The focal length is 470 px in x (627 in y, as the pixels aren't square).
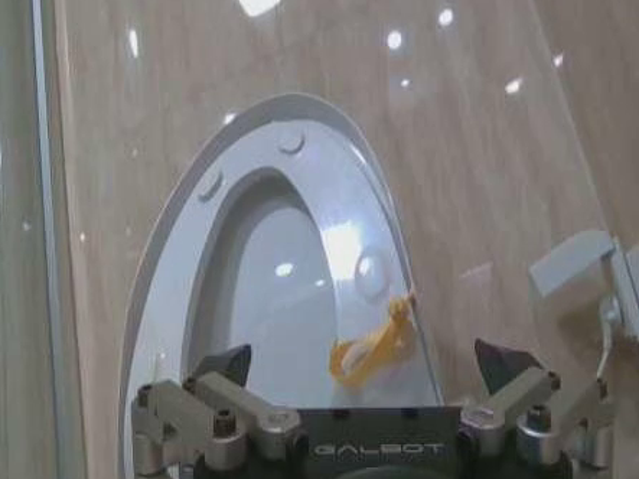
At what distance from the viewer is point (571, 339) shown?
703mm

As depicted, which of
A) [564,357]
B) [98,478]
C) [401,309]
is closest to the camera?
[401,309]

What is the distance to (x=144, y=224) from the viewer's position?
99.8 cm

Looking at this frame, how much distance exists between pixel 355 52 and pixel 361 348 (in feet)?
1.856

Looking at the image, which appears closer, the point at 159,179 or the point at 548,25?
the point at 548,25

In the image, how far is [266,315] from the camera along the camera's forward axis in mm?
588

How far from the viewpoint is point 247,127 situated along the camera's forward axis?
2.184ft

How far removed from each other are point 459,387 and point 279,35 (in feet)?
2.016

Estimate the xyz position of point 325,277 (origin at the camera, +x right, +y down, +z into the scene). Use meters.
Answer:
(0.009, 0.033, 0.553)

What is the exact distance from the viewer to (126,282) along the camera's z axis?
0.992 m

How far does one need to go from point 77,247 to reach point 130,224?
0.454 ft

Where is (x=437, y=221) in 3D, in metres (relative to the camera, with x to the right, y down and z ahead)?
(0.206, -0.024, 0.799)

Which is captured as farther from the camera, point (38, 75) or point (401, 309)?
point (38, 75)

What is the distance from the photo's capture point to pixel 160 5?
1.070 m

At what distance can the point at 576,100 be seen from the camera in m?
0.687

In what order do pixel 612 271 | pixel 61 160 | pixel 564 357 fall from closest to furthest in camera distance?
pixel 612 271 → pixel 564 357 → pixel 61 160

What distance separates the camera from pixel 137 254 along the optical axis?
990 mm

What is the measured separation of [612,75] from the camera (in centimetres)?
54.3

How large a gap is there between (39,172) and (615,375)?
1.158 metres

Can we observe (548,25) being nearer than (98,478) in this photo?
Yes

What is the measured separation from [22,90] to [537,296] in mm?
1169

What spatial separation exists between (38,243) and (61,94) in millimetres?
278

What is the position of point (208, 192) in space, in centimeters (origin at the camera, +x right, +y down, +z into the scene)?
(-14.5, -4.7, 63.1)
